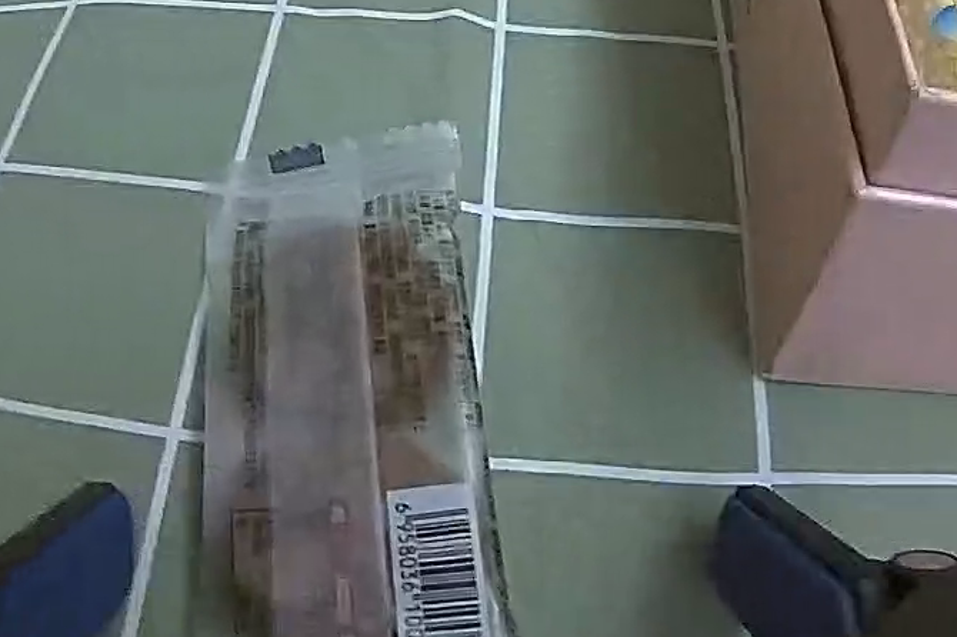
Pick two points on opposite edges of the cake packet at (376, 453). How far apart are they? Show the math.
Real span ≈ 4.4 cm
Edge pixels: (204, 478), (483, 439)
Span in the image = √((483 - 204)² + (478 - 439)²) = 282 px
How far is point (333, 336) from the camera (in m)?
0.178
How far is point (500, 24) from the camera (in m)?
0.222
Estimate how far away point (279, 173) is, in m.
0.198
